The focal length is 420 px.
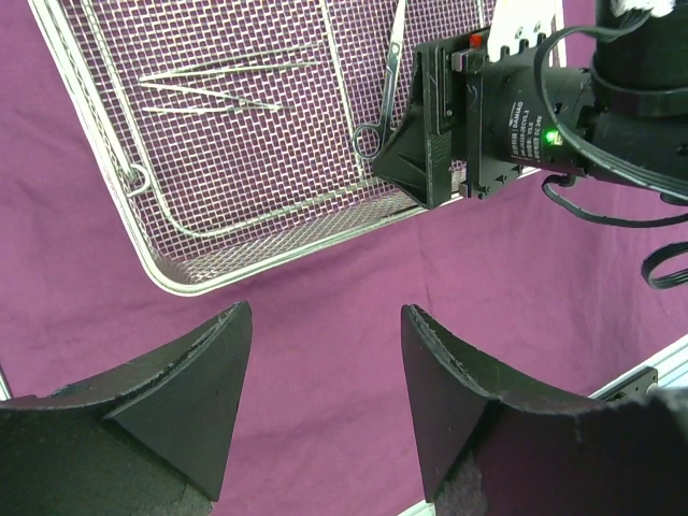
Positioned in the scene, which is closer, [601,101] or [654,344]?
[601,101]

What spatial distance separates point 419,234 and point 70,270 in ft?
0.898

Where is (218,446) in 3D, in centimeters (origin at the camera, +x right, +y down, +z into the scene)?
(-3.2, 4.8, 11.1)

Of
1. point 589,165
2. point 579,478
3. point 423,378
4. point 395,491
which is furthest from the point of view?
point 395,491

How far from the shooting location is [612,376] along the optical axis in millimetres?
568

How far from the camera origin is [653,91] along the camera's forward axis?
0.167 metres

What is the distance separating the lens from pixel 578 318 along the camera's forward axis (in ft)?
1.678

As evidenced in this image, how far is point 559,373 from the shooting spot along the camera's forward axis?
1.691 feet

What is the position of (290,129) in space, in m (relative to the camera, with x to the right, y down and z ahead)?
(-0.038, -0.101, 0.318)

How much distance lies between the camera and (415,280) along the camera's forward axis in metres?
0.392

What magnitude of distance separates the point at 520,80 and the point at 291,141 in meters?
0.165

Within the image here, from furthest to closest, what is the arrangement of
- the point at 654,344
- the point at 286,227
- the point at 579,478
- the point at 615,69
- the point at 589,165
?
the point at 654,344 → the point at 286,227 → the point at 589,165 → the point at 615,69 → the point at 579,478

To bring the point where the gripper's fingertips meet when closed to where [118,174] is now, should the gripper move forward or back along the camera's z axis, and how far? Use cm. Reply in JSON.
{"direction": "forward", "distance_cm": 6.2}

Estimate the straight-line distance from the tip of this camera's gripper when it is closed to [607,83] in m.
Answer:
0.154

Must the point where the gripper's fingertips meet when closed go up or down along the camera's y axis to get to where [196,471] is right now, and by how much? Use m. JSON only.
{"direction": "down", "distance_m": 0.030}

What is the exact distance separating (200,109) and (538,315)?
409 mm

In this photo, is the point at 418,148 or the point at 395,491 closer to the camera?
the point at 418,148

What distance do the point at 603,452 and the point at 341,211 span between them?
310mm

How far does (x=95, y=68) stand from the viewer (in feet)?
0.852

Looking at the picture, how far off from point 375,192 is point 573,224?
26.0 cm

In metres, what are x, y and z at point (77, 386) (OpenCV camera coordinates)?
(-0.049, 0.023, 0.078)

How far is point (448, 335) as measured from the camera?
0.110 m

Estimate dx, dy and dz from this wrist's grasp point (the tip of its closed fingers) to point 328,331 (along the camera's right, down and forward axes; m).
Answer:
(-0.006, 0.042, 0.213)

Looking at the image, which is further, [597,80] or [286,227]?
[286,227]

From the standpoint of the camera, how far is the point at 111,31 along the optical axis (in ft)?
0.850

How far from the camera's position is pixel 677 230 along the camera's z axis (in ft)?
1.867

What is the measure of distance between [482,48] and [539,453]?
0.230 meters
